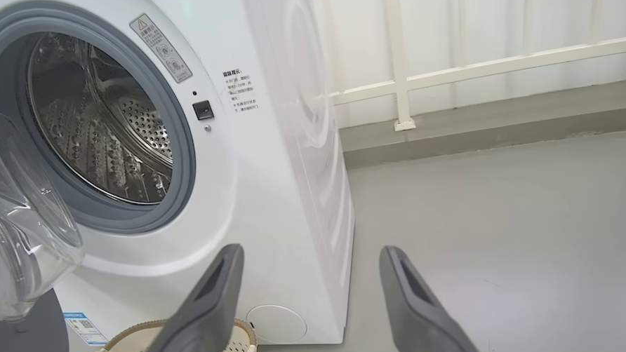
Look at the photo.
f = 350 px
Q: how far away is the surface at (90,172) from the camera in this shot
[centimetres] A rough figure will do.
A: Somewhere near 59 centimetres.
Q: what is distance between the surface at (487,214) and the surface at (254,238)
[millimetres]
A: ~601 millimetres
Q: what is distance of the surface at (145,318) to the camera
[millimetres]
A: About 614 millimetres.
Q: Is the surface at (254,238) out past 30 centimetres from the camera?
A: Yep
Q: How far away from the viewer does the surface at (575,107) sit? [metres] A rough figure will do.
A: 1.06 metres.
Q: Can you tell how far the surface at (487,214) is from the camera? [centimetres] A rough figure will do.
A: That's 83 centimetres.
